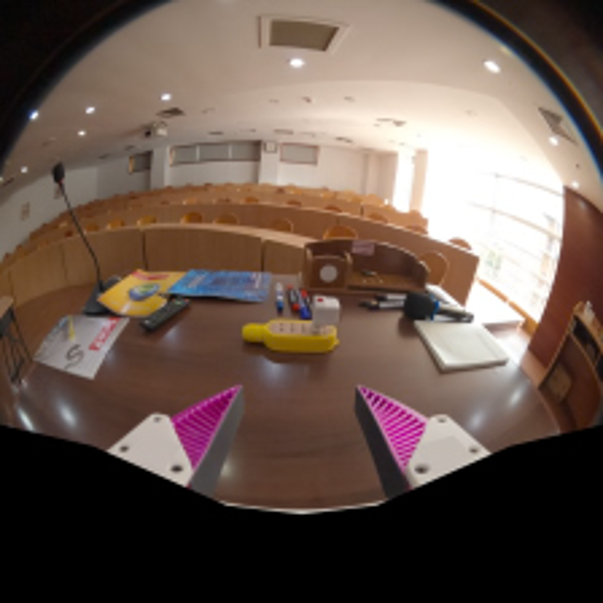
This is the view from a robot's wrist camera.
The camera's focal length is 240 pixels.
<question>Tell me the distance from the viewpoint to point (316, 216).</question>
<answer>281.6 centimeters</answer>
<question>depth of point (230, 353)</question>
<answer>41.3 centimeters</answer>
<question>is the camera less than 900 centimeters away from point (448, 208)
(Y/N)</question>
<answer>Y</answer>
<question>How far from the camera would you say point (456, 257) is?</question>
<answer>207.9 centimeters</answer>
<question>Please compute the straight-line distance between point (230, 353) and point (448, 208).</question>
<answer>575.4 centimeters</answer>
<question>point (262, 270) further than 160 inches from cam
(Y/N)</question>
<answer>N</answer>
